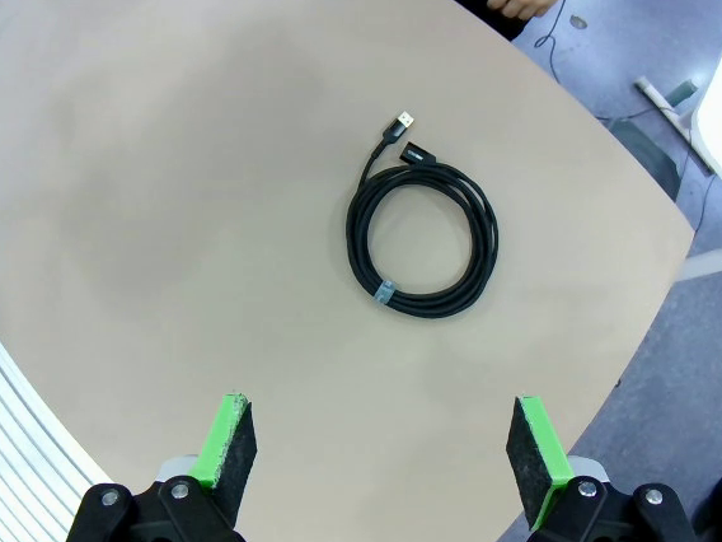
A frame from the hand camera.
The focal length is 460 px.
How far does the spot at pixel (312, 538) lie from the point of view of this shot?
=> 0.352 m
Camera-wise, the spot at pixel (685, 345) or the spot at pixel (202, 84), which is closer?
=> the spot at pixel (202, 84)
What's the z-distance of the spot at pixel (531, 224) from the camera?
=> 0.422 m
